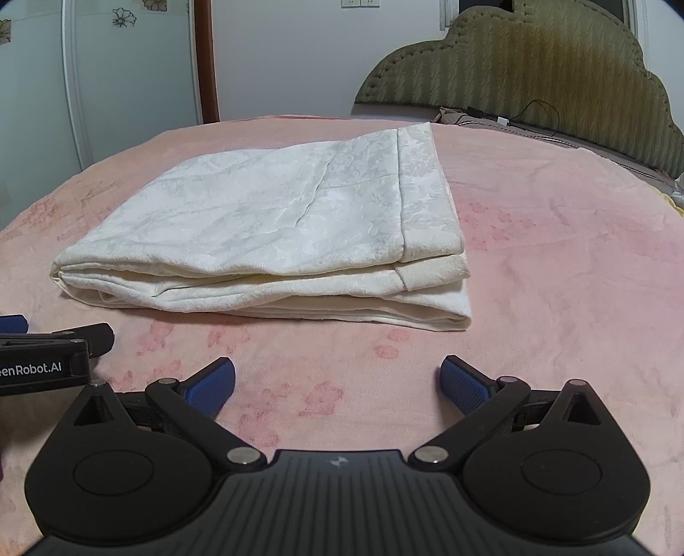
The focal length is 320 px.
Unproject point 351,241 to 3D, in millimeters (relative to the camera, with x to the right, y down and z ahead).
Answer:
(7, -30, 195)

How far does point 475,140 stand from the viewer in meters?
0.56

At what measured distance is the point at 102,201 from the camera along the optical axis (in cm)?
36.1

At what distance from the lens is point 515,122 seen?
1.18m

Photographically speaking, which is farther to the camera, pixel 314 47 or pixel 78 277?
pixel 314 47

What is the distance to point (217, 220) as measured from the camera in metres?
0.23

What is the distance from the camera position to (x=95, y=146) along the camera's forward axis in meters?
0.79

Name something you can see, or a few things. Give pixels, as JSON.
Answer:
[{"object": "black cable", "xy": [535, 116]}]

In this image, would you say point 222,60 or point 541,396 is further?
point 222,60

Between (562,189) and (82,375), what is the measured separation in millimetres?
563

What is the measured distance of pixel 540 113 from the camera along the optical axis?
112.9 centimetres

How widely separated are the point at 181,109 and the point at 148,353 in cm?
154.4

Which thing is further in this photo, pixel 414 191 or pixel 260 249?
pixel 414 191

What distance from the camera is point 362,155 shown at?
11.00 inches

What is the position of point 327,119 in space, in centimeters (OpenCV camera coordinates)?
(-2.7, -39.7, 67.3)

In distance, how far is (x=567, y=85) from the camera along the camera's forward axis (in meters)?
1.00

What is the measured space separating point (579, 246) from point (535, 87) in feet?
4.54

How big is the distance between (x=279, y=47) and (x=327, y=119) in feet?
3.22
